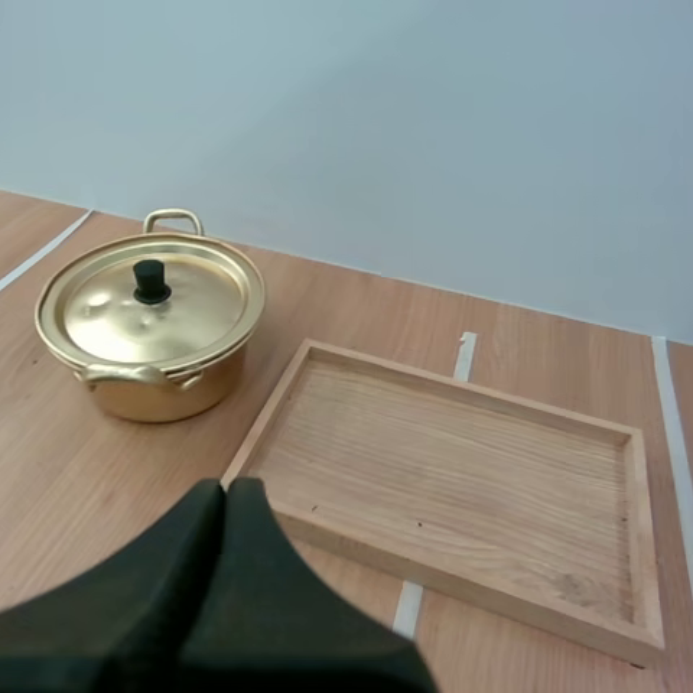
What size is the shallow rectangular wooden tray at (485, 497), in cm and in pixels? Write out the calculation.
Actual size ~ 26.2 cm
Opposite edges: (263, 410), (655, 553)
Size in the image = sqrt((655 - 263)**2 + (553 - 410)**2) = 417 px
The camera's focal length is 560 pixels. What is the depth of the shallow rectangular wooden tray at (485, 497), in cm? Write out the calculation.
Distance = focal length * actual size / size in the image = 560 * 26.2 / 417 = 35.2 cm
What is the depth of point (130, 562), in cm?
7.7
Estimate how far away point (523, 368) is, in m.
0.481
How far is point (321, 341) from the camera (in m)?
0.503
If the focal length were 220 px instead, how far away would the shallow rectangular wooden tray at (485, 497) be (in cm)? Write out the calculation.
Distance = focal length * actual size / size in the image = 220 * 26.2 / 417 = 13.8 cm
